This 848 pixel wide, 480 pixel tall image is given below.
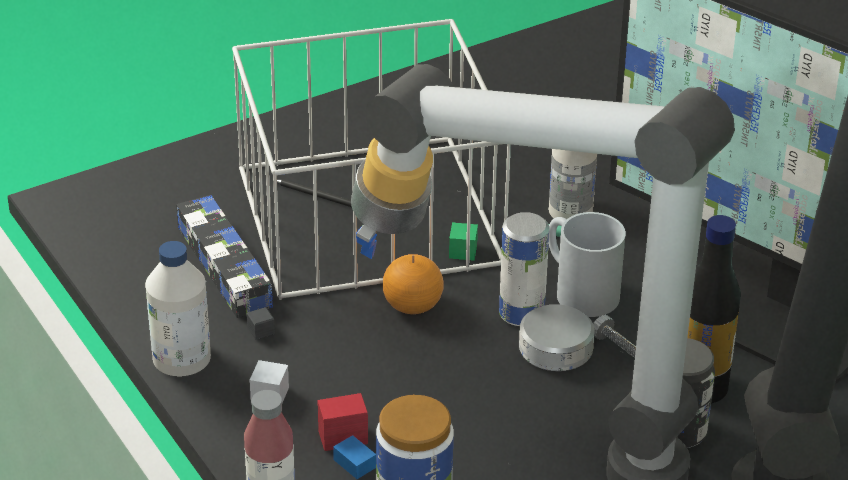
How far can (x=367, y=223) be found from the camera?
2196 mm

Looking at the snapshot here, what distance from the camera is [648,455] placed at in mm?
2130

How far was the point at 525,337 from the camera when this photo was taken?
2331mm

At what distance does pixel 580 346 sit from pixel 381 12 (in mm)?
2223

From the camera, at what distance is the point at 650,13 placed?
91.07 inches

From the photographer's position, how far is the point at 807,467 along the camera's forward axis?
2.084m

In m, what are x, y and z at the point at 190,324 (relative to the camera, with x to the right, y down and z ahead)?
(-0.259, 0.094, 2.282)

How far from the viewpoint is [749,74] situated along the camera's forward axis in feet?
7.432

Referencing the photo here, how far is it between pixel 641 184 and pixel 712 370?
1.105 feet

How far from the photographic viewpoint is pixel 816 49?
2.190 meters

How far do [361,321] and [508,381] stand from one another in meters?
0.197

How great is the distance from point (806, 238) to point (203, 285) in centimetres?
68.0

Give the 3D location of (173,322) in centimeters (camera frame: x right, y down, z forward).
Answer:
(-27.6, 9.1, 227.4)

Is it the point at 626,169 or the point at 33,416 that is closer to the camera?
the point at 33,416

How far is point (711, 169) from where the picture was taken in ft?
7.777

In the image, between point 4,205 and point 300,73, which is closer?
point 4,205

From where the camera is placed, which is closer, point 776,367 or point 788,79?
point 776,367
